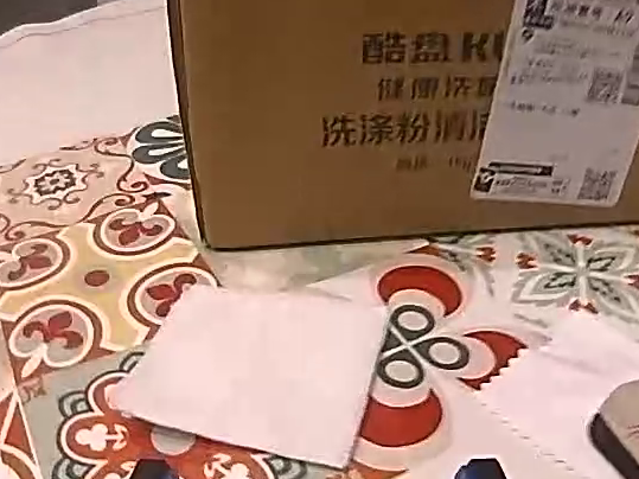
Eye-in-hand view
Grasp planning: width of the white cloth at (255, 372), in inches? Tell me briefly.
Best guess: 3.2 inches.
